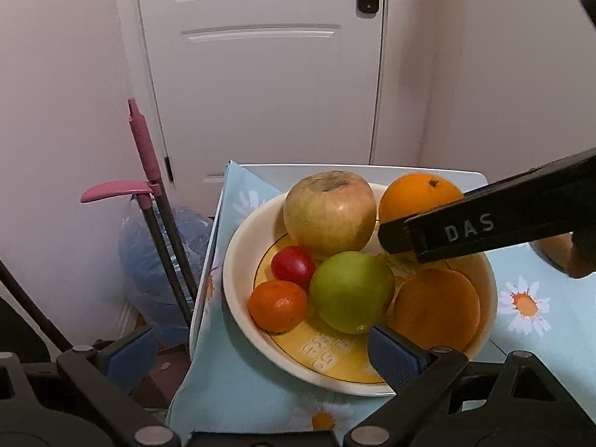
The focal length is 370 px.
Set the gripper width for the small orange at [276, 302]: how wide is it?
3.8 centimeters
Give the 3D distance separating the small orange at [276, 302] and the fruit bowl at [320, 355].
4.7 centimeters
